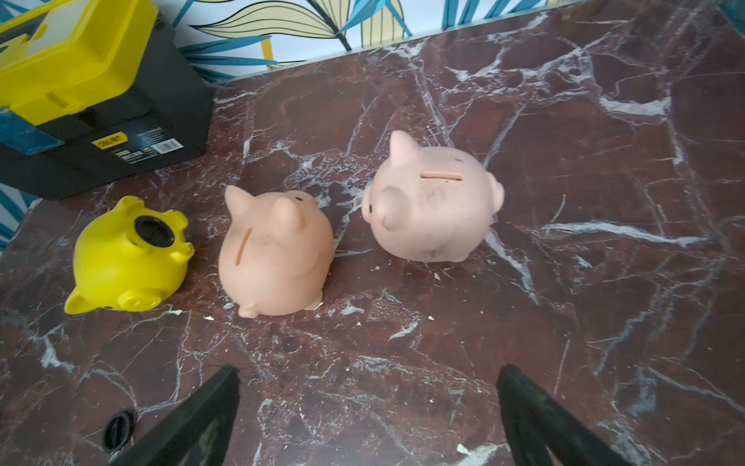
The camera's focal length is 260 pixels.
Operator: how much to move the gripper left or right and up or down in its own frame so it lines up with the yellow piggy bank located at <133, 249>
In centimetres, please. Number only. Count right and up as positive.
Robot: [-25, -5]
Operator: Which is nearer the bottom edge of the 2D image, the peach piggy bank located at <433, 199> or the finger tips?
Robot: the finger tips
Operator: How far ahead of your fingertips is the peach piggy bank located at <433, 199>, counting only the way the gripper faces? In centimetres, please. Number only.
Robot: 13
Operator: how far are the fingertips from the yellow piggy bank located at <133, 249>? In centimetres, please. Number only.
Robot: 30
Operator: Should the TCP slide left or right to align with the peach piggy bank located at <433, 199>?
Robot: right
